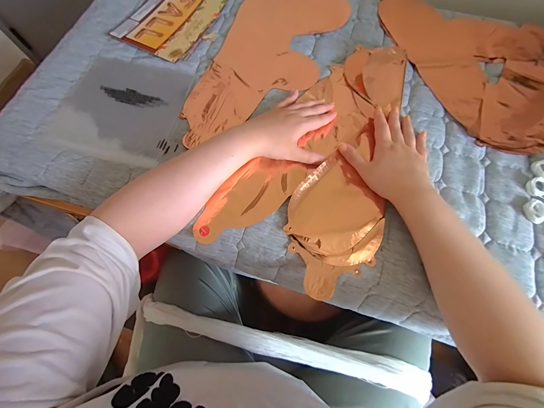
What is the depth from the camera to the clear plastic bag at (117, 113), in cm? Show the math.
Edge pixels: (47, 123), (181, 149)
Real size across the line of sight ~ 23.8 cm
Apparent size = sqrt((181 - 47)**2 + (149 - 123)**2) = 136 px
Focal length ~ 260 px
Depth = focal length * real size / apparent size = 260 * 23.8 / 136 = 45.5 cm
